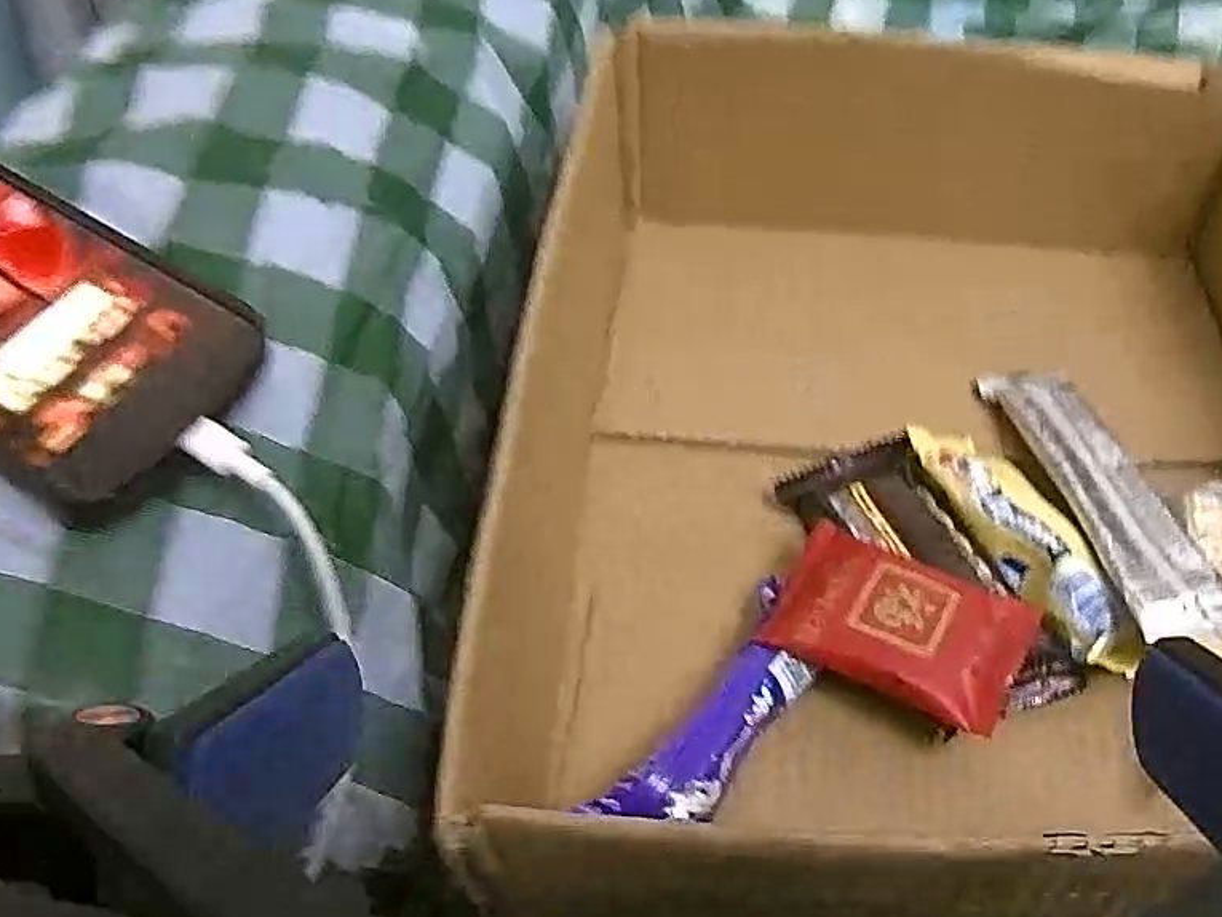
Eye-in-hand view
Q: To reach the red sachet at pixel 863,614 from the image centre, should the gripper move towards or away from the image's right edge?
A: towards B: away from
A: A
Q: To keep the red sachet at pixel 863,614 in view, which half of the photo should you cover, the right or left?
A: left B: right
A: A
